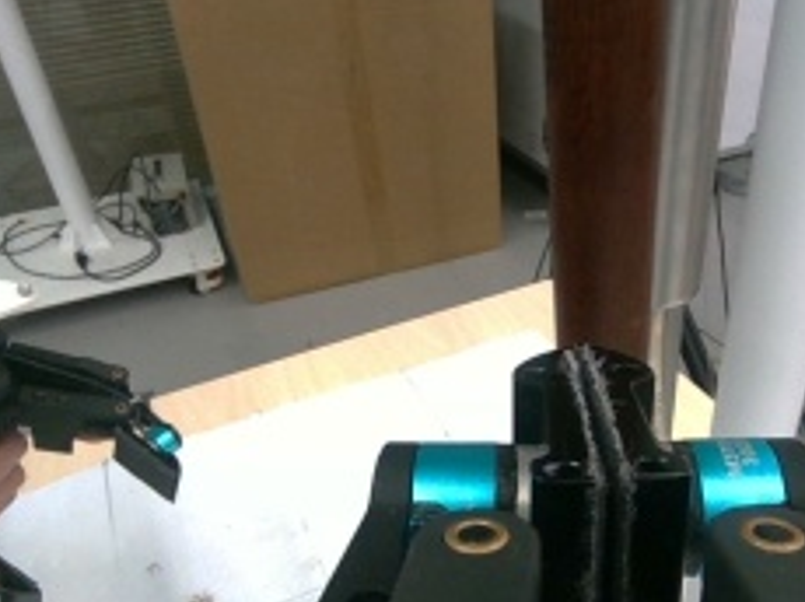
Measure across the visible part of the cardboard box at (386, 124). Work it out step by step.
Actual size ≈ 72.2 cm
Edge pixels: (205, 133), (495, 119)
Apparent size = √((495 - 205)² + (133 - 119)²) = 290 px
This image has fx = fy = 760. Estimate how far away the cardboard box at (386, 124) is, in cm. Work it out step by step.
Depth = focal length · actual size / apparent size = 760 · 72.2 / 290 = 189.2 cm
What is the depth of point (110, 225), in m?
2.210
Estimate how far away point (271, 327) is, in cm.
191.3
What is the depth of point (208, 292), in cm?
206.2
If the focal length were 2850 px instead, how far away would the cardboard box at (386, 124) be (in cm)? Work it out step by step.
Depth = focal length · actual size / apparent size = 2850 · 72.2 / 290 = 709.6 cm
